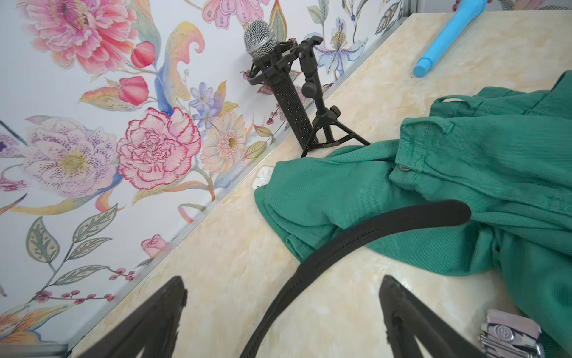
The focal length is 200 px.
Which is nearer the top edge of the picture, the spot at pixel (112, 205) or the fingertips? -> The spot at pixel (112, 205)
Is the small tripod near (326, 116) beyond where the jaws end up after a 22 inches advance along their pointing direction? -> Nope
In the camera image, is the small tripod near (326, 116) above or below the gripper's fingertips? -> Above
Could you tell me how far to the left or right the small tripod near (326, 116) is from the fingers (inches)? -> right: 3
